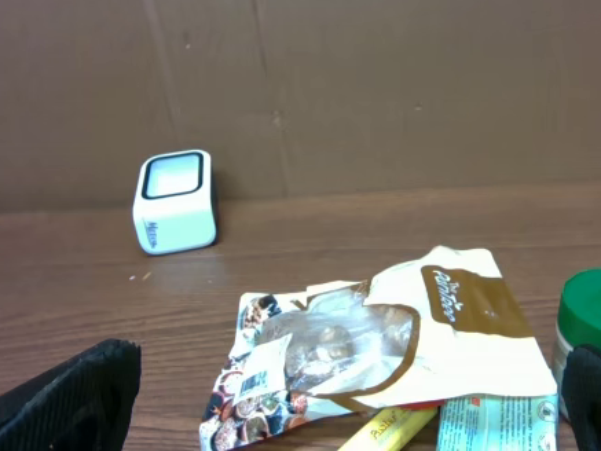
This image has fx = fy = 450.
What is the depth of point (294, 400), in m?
0.274
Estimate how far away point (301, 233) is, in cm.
54.6
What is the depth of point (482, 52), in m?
0.546
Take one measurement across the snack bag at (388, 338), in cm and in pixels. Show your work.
Physical span ≈ 21.2 cm
Edge pixels: (225, 366), (522, 316)
Span in the image = sqrt((522 - 225)^2 + (366 - 316)^2) = 301 px
